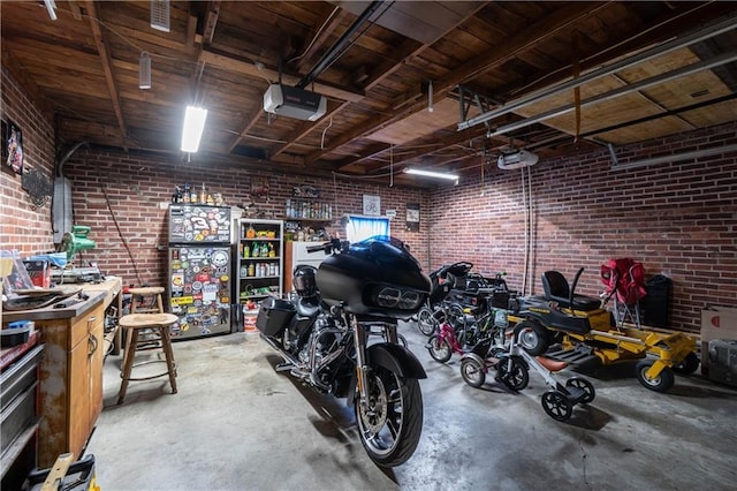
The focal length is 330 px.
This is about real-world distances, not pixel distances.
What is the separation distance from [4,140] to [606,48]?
446 cm

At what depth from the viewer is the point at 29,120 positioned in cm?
311

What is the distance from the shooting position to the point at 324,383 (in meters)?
2.46

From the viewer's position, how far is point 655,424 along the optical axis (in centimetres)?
251

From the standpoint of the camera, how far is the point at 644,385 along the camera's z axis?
3.19 metres

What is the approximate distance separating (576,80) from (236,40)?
2.52 meters

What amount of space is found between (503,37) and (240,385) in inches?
143

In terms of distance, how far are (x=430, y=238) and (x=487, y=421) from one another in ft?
17.4

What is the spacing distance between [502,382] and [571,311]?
1220 millimetres

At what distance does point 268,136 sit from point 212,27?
264 cm

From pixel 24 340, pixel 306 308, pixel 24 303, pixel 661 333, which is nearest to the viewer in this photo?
pixel 24 340

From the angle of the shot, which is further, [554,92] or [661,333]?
[661,333]

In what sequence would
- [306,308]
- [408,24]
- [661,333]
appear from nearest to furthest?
1. [408,24]
2. [306,308]
3. [661,333]

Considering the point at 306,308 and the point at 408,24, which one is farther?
the point at 306,308

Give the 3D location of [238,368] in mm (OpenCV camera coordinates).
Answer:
(-1368, 1295, 3527)

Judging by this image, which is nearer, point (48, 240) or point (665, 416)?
point (665, 416)

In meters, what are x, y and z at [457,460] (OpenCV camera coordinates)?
(0.55, 1.32, 2.06)

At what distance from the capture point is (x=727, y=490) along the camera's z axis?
6.01 feet

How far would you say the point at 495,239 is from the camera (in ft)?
20.2

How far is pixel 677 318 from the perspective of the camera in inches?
158

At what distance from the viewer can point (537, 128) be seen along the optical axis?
431cm

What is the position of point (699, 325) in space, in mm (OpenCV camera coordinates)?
(3839, 928, 3875)

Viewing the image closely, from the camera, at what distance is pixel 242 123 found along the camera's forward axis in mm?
4234
